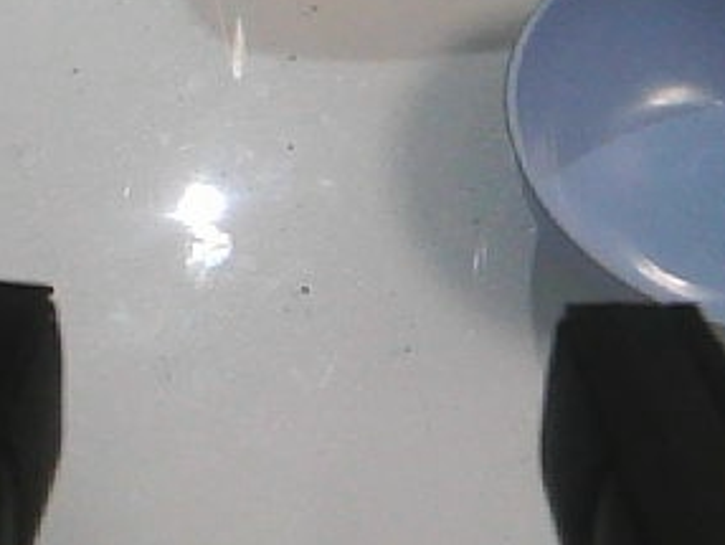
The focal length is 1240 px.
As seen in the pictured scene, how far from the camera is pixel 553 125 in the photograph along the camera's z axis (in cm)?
38.7

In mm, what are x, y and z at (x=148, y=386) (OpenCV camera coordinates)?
(-62, 33, 368)

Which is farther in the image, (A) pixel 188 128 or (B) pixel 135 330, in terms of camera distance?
(A) pixel 188 128

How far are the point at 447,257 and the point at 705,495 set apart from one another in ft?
0.98

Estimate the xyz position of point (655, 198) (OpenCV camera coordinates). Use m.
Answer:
(0.092, -0.023, 0.394)

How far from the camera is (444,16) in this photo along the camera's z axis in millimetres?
431

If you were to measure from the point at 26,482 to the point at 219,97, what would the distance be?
0.32 meters

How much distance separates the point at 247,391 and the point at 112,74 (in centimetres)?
12.5

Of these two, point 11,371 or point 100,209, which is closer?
point 11,371

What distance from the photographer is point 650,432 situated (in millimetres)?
95

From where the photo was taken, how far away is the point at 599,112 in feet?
1.31

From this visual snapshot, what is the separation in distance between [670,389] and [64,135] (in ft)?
1.10

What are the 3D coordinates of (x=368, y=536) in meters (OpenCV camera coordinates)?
(0.001, 0.070, 0.349)

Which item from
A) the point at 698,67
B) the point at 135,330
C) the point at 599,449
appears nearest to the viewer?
the point at 599,449

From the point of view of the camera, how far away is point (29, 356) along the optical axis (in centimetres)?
10.6

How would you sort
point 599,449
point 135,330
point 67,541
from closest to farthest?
point 599,449 < point 67,541 < point 135,330

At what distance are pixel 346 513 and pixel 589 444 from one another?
0.26m

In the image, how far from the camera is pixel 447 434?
36.2 centimetres

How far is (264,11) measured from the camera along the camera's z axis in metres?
0.43

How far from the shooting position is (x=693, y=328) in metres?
0.11

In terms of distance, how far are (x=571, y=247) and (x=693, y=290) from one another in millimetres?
65

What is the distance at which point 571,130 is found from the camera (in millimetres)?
394

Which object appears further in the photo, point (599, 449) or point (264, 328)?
point (264, 328)
